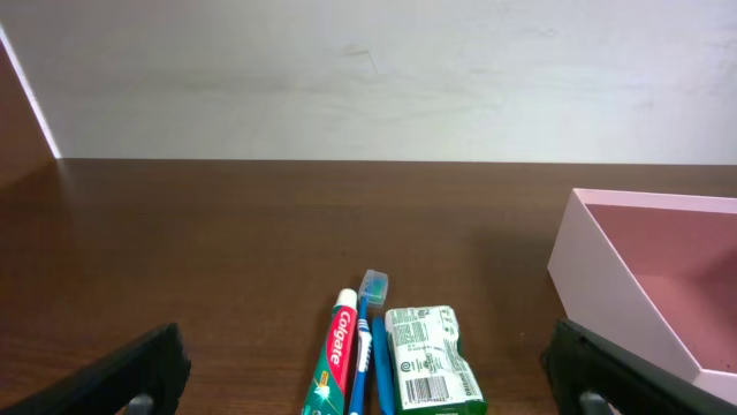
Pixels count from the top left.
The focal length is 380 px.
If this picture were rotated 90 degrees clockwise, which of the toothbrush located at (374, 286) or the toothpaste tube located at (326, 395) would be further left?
The toothpaste tube.

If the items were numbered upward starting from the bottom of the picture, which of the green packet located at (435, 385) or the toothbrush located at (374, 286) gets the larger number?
The toothbrush.

